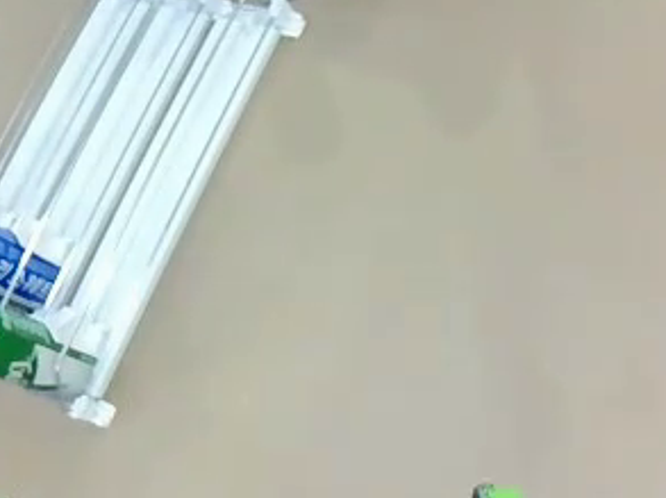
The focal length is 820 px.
Is the spot at [157, 137] less than 40 inches away from where the picture was taken? Answer: Yes.
I want to know how far the spot at [194, 64] is from the camera. I need it in inches. Roughly is fine. Answer: 28 inches.
Say the depth of the spot at [7, 146]. I need it in inches. Roughly is fine. Answer: 30 inches.
Say how far the spot at [312, 203] is from the spot at [389, 458]. I need it in inches. Roughly is fine. Answer: 8 inches.
Distance of the spot at [194, 64] relative to the spot at [7, 146]? I need it in inches. Roughly is fine. Answer: 8 inches.
